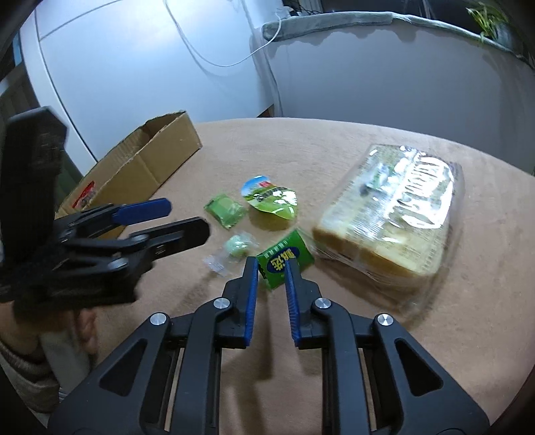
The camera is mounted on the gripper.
How far would I have to move to get from the green snack packet at x=221, y=207 to the cardboard box at x=140, y=163 in a straight line?
1. 9in
2. 5in
2
How wide is the green snack packet at x=221, y=207, for grasping purposes? Use inches. No need to be exact.
1in
Which is the far one, the cardboard box or the green snack packet at x=221, y=207?
1. the green snack packet
2. the cardboard box
2
